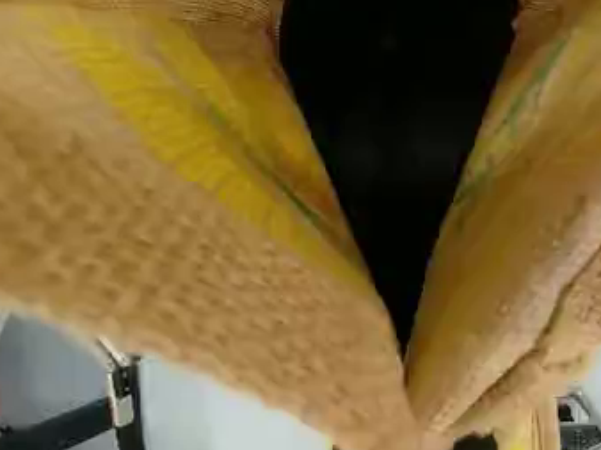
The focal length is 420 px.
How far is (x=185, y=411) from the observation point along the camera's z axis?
1537 millimetres

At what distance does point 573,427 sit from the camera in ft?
2.375

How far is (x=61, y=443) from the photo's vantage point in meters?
1.426

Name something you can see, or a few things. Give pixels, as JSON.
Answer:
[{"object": "pinched bag", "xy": [150, 208]}]

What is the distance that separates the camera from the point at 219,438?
4.855ft
